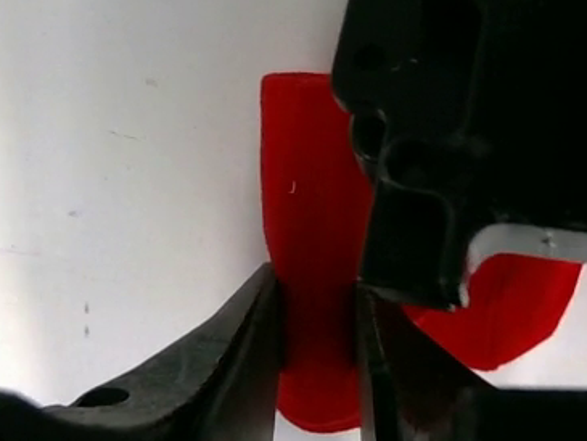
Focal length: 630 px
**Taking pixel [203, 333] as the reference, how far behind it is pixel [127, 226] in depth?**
2.6 inches

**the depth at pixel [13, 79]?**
6.0 inches

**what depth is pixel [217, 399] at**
3.1 inches

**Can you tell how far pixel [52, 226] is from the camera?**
6.7 inches

